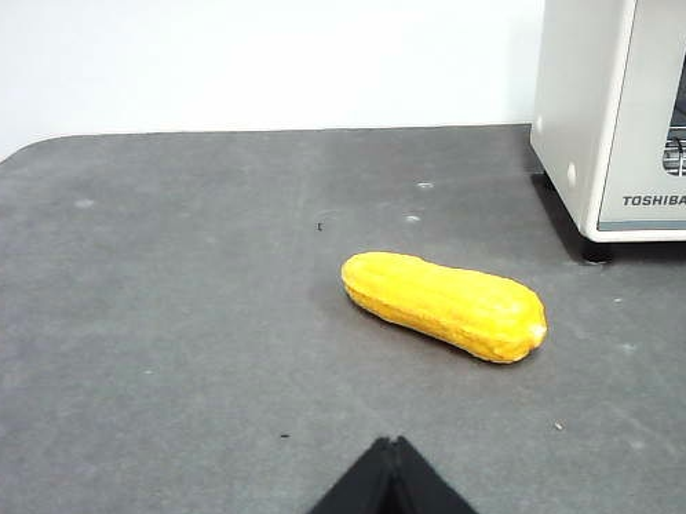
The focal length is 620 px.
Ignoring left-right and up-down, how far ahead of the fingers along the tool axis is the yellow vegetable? 20 centimetres
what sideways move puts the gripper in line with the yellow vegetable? Right: 5 centimetres
